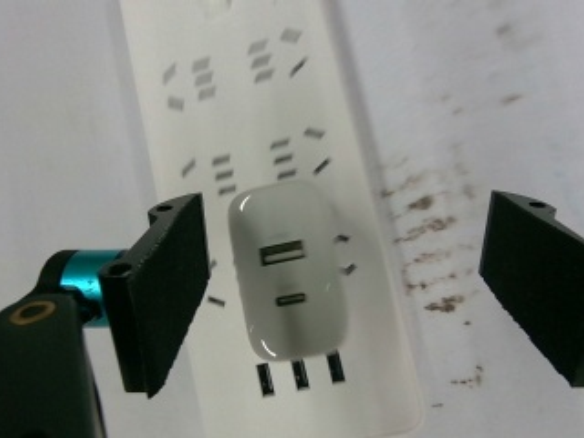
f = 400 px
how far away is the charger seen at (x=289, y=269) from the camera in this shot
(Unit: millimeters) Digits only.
154
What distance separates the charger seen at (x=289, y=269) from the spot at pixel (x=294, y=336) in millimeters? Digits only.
26
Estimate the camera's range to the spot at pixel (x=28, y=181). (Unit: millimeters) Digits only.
212
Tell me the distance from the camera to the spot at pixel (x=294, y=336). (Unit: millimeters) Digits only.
152
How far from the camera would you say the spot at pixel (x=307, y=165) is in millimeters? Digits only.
158
